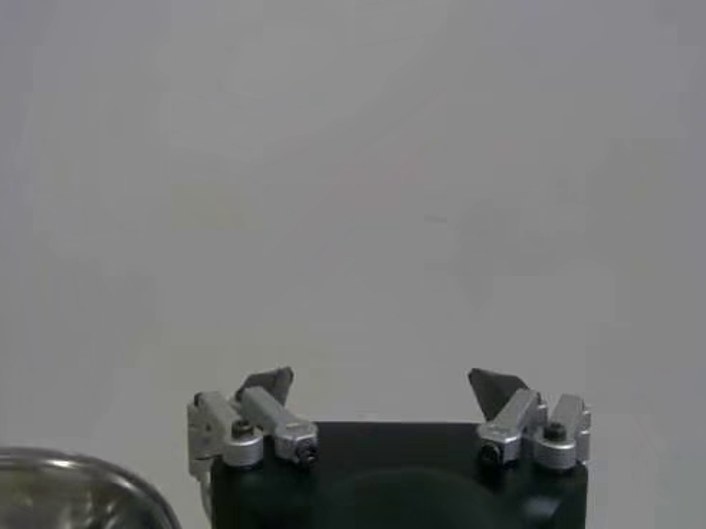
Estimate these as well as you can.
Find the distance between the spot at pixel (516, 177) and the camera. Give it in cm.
41.3 cm.
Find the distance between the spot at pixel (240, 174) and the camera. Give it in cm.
54.8 cm.
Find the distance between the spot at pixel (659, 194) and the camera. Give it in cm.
36.2 cm.
